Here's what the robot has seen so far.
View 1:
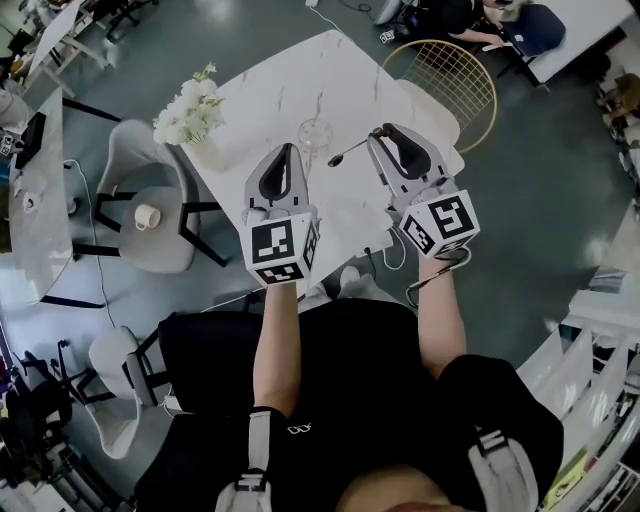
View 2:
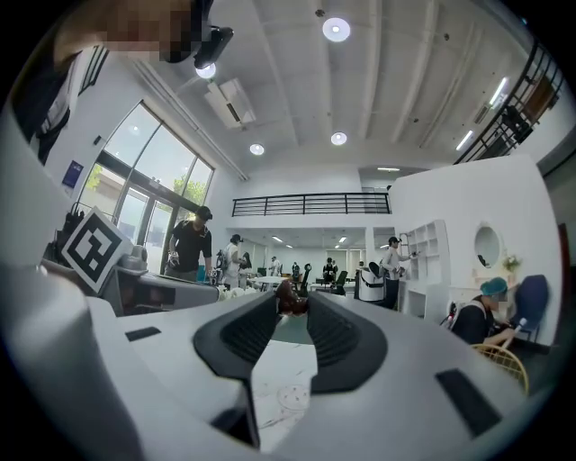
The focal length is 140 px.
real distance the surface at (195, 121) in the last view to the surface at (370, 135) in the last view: 6.26 metres
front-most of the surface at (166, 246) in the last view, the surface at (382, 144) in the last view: The surface at (166, 246) in the last view
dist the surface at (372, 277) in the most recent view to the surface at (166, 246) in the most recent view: 5.55 metres
